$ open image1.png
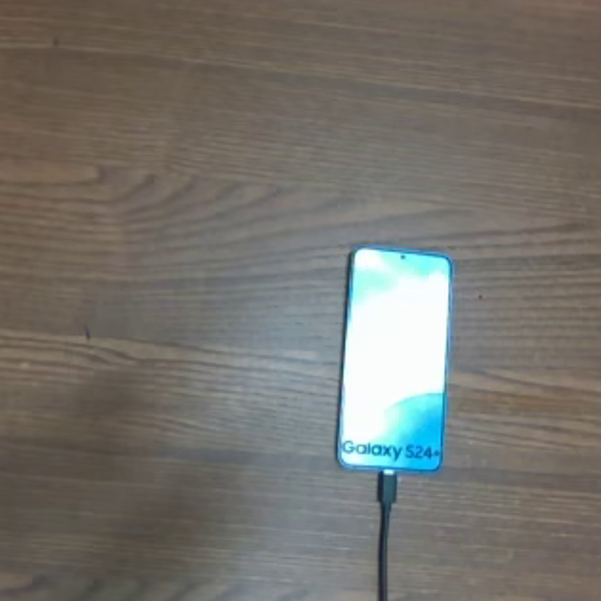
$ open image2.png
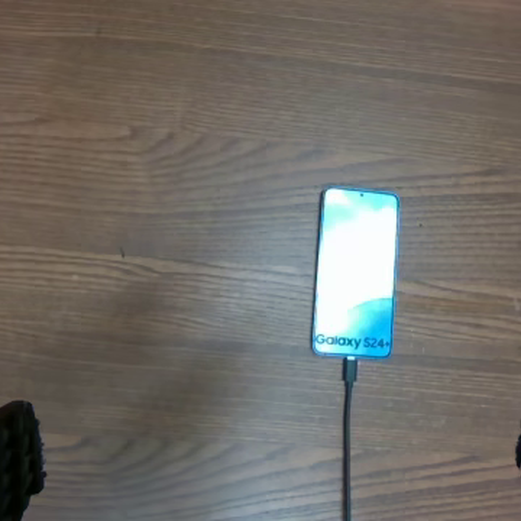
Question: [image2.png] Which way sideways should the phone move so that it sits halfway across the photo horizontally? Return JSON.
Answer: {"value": "left"}

